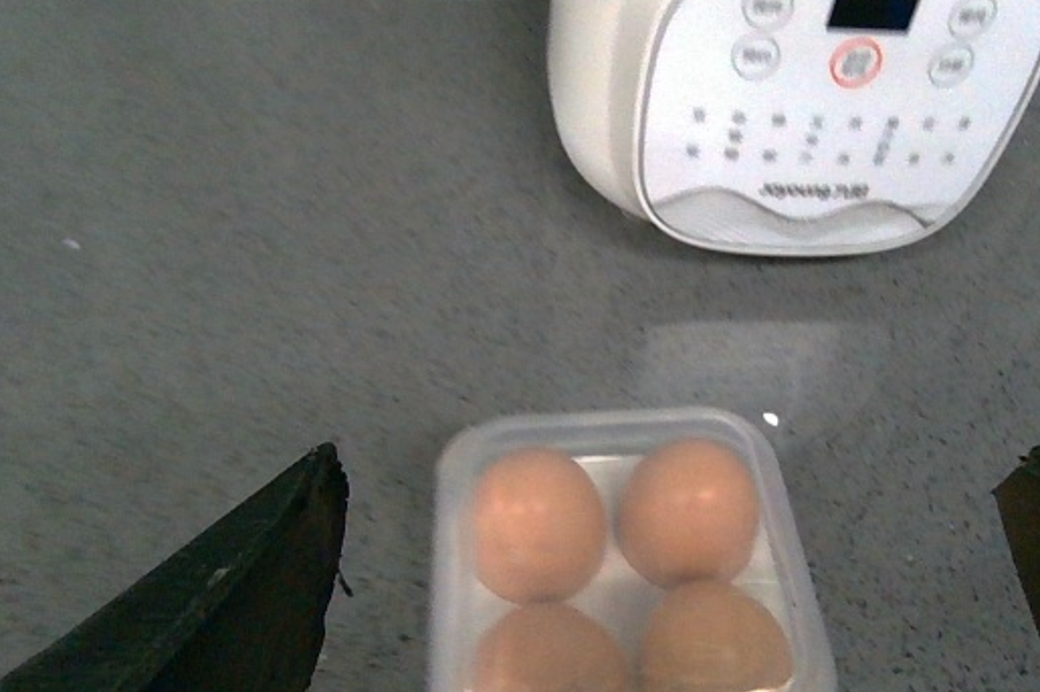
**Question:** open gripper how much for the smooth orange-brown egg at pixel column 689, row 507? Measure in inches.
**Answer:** 1.5in

